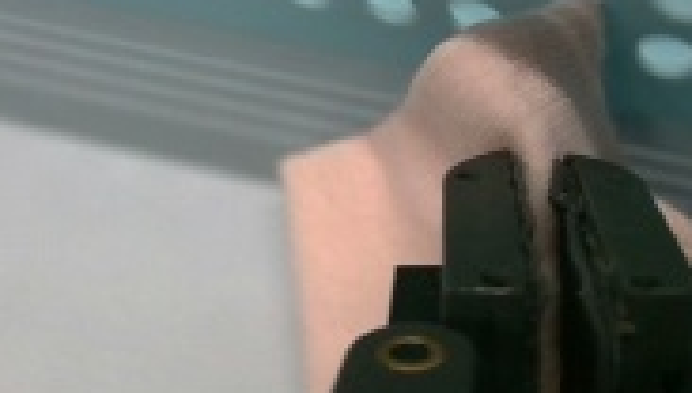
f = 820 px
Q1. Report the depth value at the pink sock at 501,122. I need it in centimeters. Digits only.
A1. 9.9

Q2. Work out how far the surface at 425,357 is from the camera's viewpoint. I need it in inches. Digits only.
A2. 2.8

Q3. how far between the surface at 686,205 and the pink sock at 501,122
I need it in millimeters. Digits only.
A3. 50

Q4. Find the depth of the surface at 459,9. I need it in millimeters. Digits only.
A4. 113

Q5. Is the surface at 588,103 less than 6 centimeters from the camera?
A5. No.

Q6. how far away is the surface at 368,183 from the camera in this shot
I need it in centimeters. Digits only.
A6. 12.2

